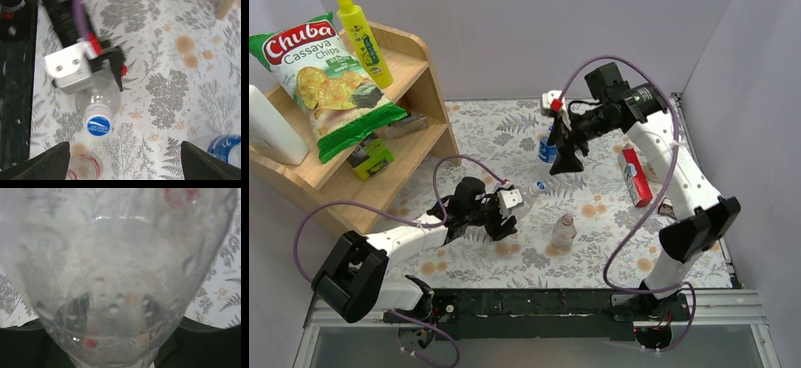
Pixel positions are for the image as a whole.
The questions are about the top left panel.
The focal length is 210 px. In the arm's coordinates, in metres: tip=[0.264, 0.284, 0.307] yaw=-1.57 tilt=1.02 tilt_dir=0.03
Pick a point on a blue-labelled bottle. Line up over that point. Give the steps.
Blue-labelled bottle: at (236, 149)
Going straight down, the gripper lands at: (132, 149)
Offset right in the image ≈ 0.133 m
Offset up in the image ≈ -0.002 m
Image right, in the arm's axes = (cos(yaw), sin(yaw)) = (cos(-1.57), sin(-1.57)) = (0.001, -1.000)
Image up, in the arm's axes = (-sin(yaw), cos(yaw)) = (1.000, 0.001)
Move = offset right × image right + offset up × image up = 0.133 × (0.001, -1.000) + (-0.002) × (1.000, 0.001) = (-0.002, -0.133) m
Target = tip + move = (0.264, 0.284) + (-0.002, -0.133) = (0.262, 0.151) m
Distance to move = √((-0.002)² + (-0.133)²) = 0.133 m
Lined up already (within 0.02 m)? 0.133 ≥ 0.02, so no
